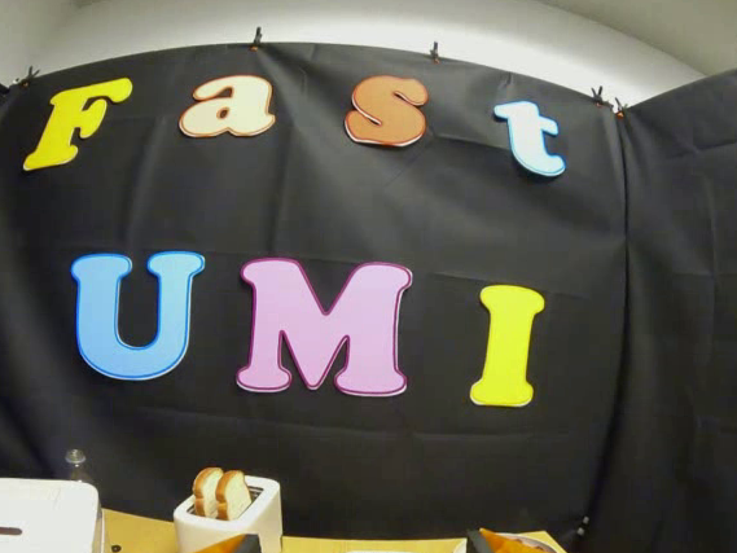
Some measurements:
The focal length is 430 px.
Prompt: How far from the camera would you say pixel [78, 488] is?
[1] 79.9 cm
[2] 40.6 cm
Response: [2] 40.6 cm

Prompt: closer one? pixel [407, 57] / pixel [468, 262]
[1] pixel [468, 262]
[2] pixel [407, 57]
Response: [1] pixel [468, 262]

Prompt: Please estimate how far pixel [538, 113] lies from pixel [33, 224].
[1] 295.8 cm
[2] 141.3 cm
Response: [2] 141.3 cm

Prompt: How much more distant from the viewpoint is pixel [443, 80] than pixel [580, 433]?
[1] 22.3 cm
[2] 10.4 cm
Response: [1] 22.3 cm

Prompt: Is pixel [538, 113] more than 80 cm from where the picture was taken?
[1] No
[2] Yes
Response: [2] Yes

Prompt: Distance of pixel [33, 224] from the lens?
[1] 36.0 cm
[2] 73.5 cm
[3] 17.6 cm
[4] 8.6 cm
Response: [2] 73.5 cm

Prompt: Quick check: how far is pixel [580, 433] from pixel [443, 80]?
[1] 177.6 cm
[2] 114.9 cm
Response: [2] 114.9 cm

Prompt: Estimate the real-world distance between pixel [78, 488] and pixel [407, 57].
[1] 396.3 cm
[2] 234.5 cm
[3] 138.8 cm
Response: [3] 138.8 cm

